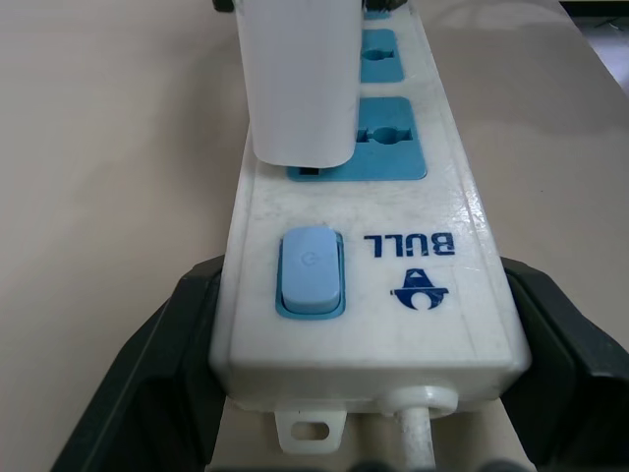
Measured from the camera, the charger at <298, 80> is 3 inches away.
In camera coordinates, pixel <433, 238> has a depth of 3 inches.
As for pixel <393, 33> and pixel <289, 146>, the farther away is pixel <393, 33>.
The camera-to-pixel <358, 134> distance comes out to 4 inches.
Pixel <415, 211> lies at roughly 3 inches from the camera.
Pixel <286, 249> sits 3 inches from the camera.
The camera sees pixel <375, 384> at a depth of 3 inches.
